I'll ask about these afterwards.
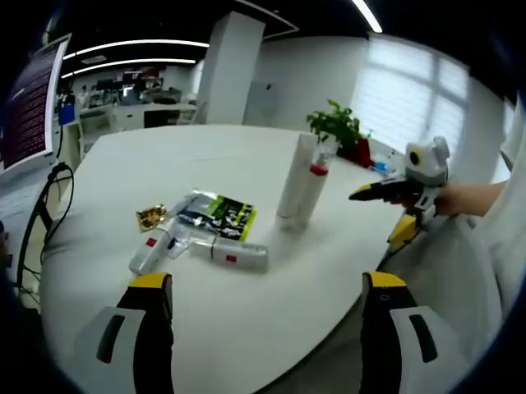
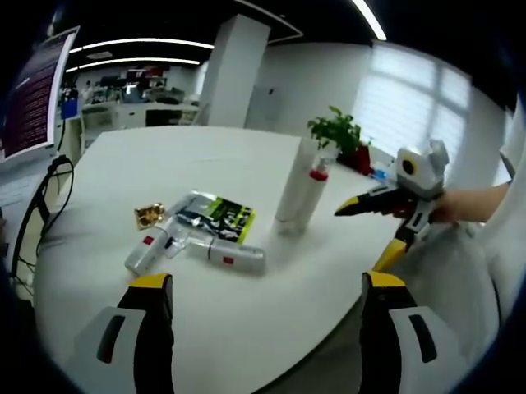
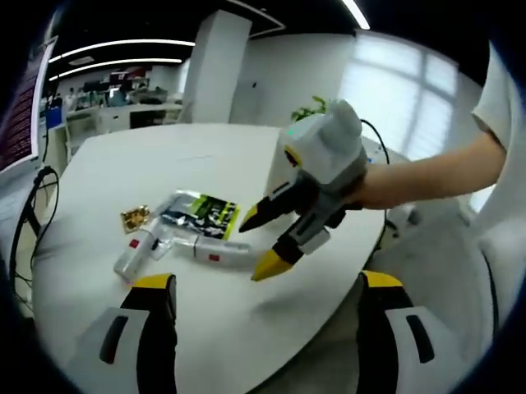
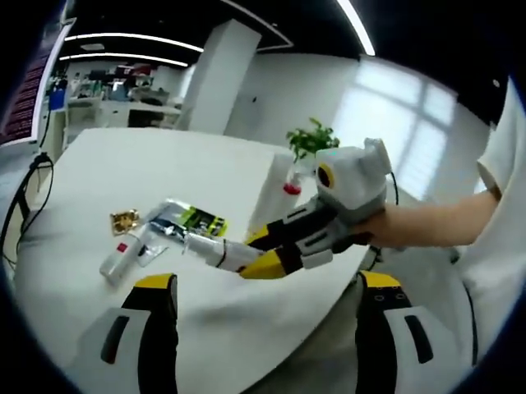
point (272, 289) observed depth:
263mm
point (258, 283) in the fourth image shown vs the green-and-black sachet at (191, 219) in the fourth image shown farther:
the green-and-black sachet at (191, 219) in the fourth image shown
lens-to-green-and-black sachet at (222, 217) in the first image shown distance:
335mm
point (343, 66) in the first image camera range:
2002mm
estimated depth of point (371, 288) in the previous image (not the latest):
77mm
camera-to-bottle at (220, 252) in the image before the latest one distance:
235mm
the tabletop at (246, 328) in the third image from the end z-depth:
169mm
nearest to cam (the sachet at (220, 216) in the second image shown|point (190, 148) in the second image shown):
the sachet at (220, 216) in the second image shown
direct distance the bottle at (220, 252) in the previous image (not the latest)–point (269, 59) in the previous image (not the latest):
3745mm
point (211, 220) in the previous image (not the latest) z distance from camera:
319mm
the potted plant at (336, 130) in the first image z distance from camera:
940mm
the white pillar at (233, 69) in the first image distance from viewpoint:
2325mm
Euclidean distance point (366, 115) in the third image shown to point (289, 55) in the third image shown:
1818mm
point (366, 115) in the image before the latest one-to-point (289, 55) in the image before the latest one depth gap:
440mm
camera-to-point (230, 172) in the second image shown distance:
535mm
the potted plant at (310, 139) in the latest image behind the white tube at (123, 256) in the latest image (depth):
857mm
